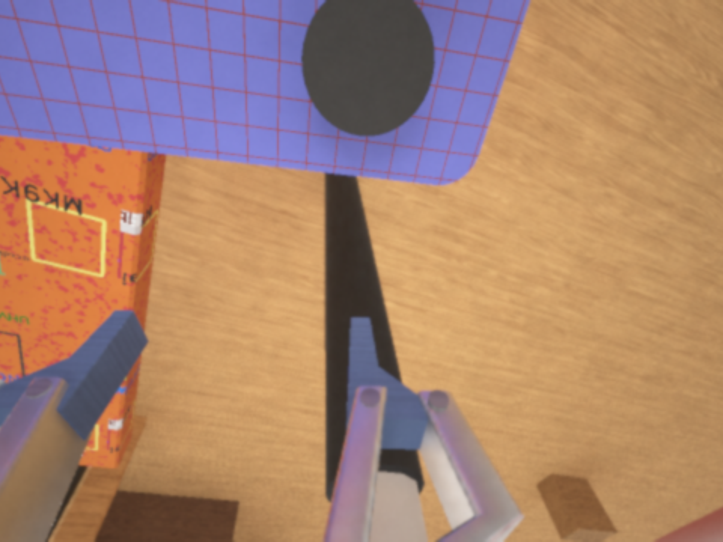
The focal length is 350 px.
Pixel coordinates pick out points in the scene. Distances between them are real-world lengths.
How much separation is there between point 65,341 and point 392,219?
3.439 ft

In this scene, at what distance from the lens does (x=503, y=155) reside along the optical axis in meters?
1.106

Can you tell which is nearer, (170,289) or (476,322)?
(170,289)

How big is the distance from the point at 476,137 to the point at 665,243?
1631 mm

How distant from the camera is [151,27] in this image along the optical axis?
131mm

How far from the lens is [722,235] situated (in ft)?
4.464

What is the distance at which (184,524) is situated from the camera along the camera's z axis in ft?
6.679

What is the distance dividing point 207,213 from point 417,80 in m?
1.132

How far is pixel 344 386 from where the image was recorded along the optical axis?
36.6 centimetres

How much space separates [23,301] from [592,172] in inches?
55.04

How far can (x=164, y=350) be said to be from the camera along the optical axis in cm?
144.9

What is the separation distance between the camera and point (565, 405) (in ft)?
6.364

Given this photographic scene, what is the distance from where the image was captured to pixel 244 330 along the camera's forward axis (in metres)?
1.425

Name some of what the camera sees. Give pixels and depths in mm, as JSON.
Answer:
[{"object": "cap", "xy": [368, 63], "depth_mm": 120}]

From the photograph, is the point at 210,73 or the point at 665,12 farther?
the point at 665,12

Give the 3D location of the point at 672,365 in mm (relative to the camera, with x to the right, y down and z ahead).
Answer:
(1591, 480, 1811)

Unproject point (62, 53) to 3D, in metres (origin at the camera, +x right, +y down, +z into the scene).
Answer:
(-0.112, -0.082, 0.133)
